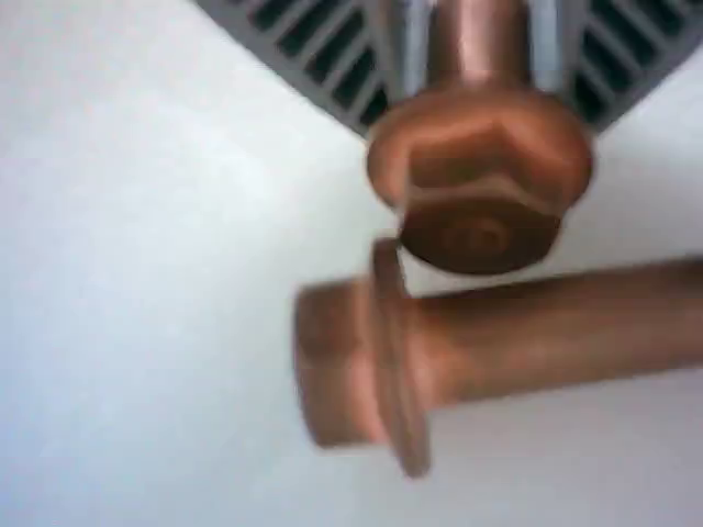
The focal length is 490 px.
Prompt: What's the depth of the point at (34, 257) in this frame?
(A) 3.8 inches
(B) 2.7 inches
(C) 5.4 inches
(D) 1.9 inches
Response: (C)

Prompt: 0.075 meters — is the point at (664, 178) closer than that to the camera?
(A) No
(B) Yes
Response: (A)

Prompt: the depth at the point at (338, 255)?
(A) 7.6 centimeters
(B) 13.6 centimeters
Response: (B)

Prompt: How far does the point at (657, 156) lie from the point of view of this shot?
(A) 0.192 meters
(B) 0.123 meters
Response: (B)

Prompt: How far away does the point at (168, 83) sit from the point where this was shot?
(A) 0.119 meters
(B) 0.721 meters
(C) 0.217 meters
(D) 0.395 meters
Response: (A)

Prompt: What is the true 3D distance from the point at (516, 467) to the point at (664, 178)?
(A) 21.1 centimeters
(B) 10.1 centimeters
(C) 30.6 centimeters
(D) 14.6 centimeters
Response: (B)

